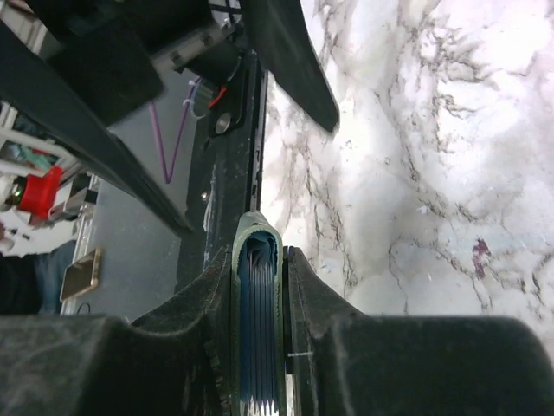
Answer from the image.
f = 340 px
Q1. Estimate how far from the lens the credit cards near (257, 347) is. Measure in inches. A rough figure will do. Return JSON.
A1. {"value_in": 4}

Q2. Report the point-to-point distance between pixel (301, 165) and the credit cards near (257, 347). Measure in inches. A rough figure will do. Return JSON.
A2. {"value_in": 10}

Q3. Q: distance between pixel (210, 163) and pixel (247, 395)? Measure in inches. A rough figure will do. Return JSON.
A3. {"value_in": 16}

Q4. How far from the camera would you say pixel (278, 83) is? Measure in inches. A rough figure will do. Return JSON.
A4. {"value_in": 7}

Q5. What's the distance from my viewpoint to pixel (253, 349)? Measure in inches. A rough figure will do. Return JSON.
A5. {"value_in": 4}

